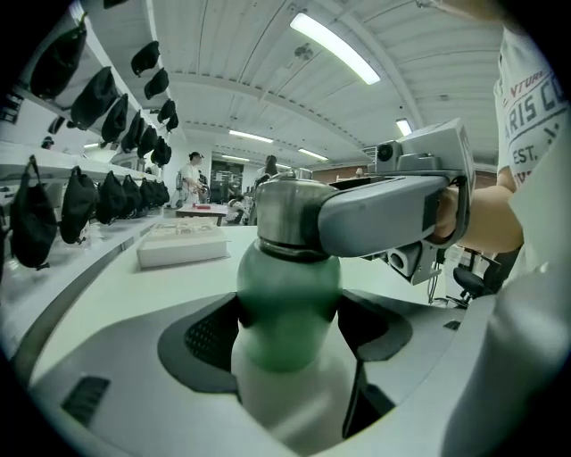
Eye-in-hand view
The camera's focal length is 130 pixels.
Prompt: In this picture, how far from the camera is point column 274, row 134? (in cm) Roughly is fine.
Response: About 363cm.

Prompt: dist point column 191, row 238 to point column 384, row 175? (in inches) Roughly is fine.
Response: Straight line: 13in.

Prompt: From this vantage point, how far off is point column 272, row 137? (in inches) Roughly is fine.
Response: 151in.

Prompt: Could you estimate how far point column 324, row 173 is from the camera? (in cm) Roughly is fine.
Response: Point column 324, row 173 sits about 475cm away.

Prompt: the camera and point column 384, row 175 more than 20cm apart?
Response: Nope.

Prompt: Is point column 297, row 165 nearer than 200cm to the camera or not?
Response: Nope.

